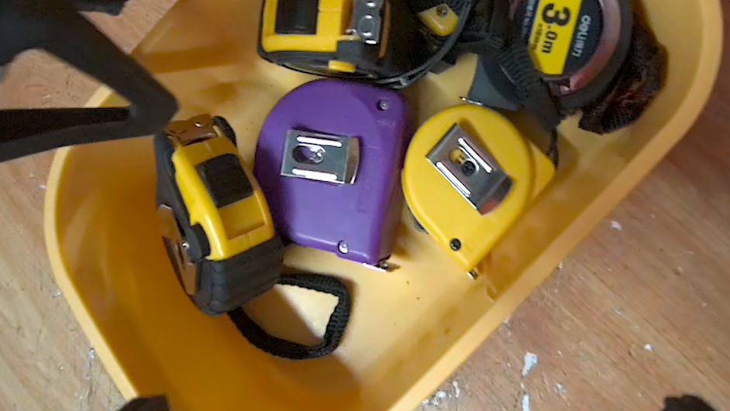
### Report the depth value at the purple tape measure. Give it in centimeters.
21.9 cm

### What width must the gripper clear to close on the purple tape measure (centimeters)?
6.5 cm

